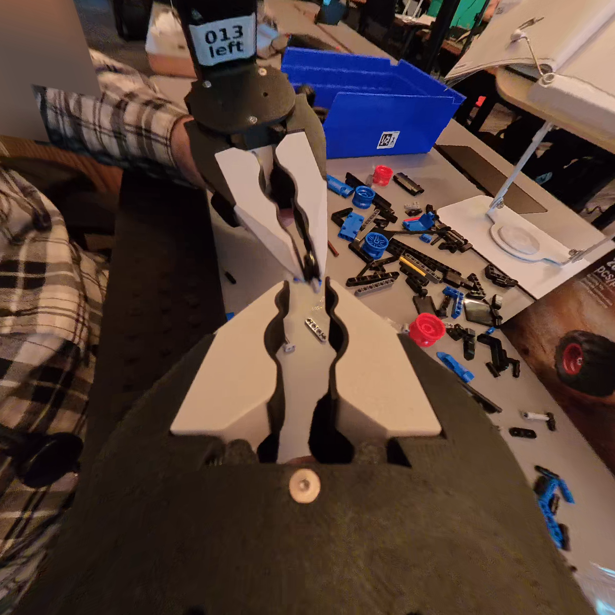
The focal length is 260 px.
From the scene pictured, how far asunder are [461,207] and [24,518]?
2.003 feet

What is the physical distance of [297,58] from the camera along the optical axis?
0.495m

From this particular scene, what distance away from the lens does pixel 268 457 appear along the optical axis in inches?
7.67

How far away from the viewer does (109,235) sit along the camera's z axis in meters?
0.431

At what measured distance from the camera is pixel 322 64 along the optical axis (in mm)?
518

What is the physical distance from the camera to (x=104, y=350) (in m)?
0.202

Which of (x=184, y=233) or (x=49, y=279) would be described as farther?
(x=184, y=233)

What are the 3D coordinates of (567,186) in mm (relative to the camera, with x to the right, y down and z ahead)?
(1702, -794, 1690)

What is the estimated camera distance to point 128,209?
0.964ft

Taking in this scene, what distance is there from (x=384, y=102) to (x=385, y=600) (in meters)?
0.549

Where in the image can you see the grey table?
(382,313)

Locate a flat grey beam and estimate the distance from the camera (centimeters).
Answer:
[315, 330], 26.1 centimeters

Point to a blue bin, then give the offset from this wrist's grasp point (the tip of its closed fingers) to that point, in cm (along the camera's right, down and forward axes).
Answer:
(382, 123), offset (13.2, -31.0, 30.2)

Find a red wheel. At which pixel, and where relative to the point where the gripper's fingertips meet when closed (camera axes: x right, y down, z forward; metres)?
[427,329], offset (0.125, 0.038, 0.118)

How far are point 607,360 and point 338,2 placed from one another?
1.585m

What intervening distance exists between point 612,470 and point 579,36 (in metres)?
0.429

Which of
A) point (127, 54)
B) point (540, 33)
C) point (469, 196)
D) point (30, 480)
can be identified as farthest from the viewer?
point (127, 54)

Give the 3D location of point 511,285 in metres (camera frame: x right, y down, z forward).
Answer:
(0.271, -0.029, 0.343)

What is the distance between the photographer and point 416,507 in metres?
0.047

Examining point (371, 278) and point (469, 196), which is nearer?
point (371, 278)

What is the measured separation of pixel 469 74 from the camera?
360mm
